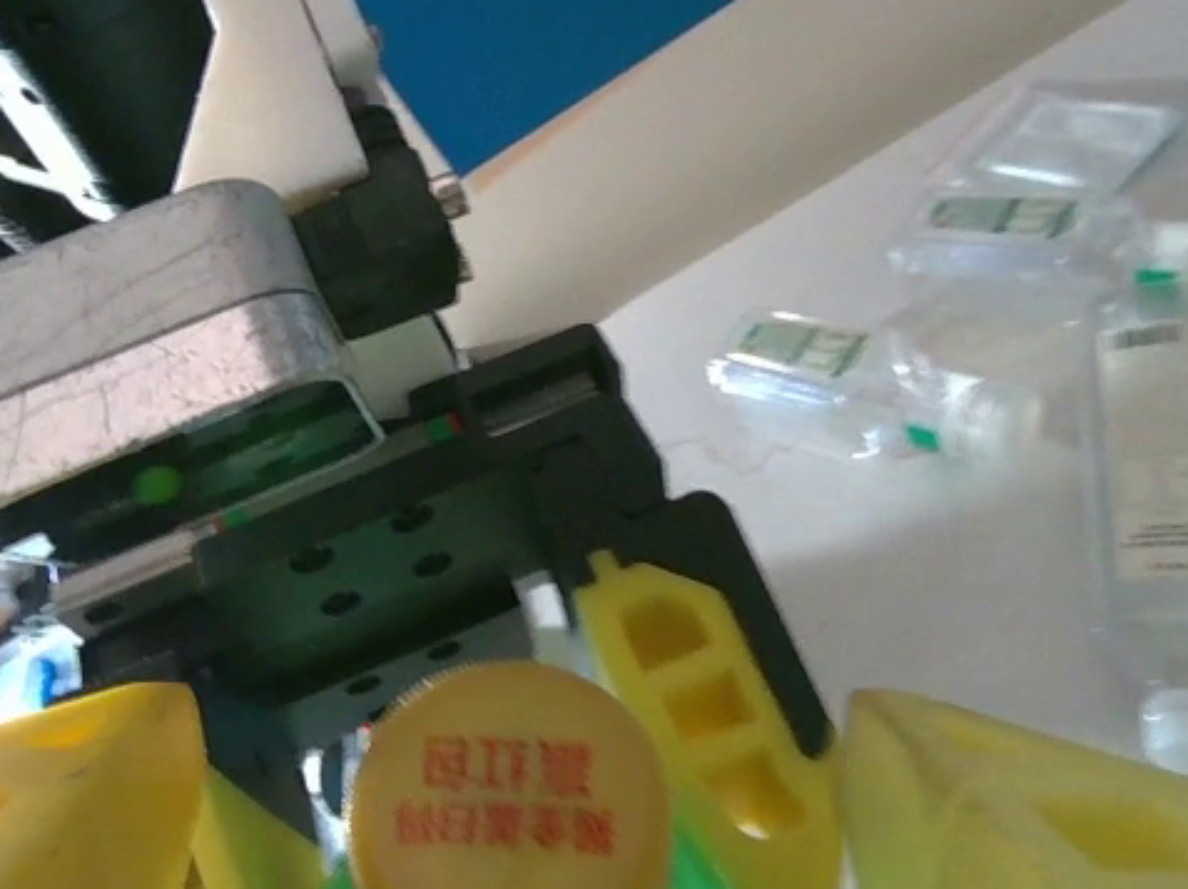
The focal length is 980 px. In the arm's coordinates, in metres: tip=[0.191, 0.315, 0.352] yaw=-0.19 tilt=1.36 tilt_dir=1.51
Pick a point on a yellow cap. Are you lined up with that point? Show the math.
Yellow cap: at (506, 795)
Going straight down, the gripper lands at: (519, 733)
Offset right in the picture ≈ 0.001 m
Offset up in the picture ≈ -0.009 m
Picture right, in the arm's axes = (cos(yaw), sin(yaw)) = (cos(-0.19), sin(-0.19)) = (0.982, -0.189)
Picture up, in the arm's axes = (-sin(yaw), cos(yaw)) = (0.189, 0.982)
Move = offset right × picture right + offset up × picture up = 0.001 × (0.982, -0.189) + (-0.009) × (0.189, 0.982) = (-0.001, -0.009) m
Target = tip + move = (0.191, 0.315) + (-0.001, -0.009) = (0.190, 0.306) m
Length of the move = √((-0.001)² + (-0.009)²) = 0.009 m
Lined up (within 0.02 m)? 0.009 < 0.02, so yes
